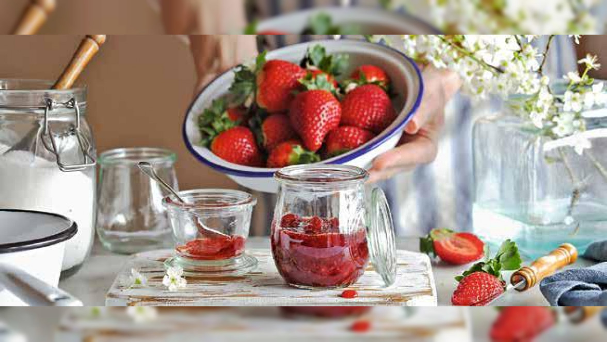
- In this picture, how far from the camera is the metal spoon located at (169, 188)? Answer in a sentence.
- The metal spoon located at (169, 188) sits about 104.1 cm away.
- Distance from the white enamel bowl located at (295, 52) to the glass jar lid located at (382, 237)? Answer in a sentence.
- It's about 28.2 cm.
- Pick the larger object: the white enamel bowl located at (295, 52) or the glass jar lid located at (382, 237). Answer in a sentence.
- The white enamel bowl is the larger one.
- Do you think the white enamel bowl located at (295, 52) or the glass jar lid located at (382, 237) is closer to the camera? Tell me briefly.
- The glass jar lid, it seems.
